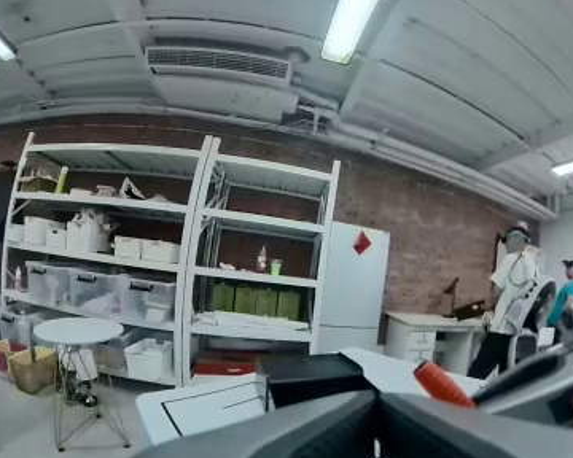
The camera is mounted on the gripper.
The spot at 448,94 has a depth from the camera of 6.0 ft.
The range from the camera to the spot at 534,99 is 4.6 ft.
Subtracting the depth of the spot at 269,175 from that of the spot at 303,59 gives -1.8 ft.
